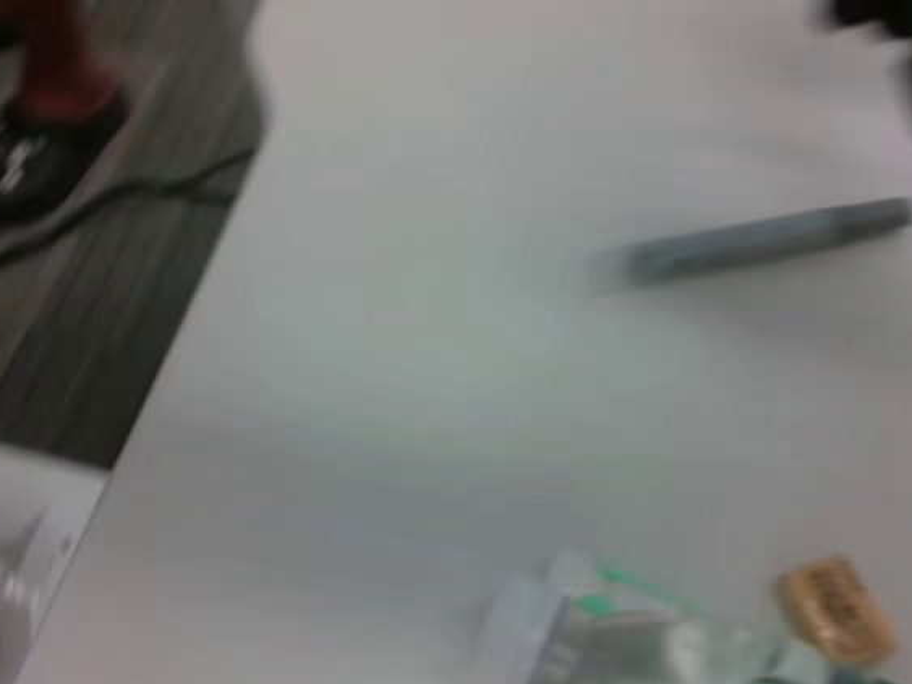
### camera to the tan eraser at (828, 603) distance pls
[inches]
11.7 in

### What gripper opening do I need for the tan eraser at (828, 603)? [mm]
23 mm

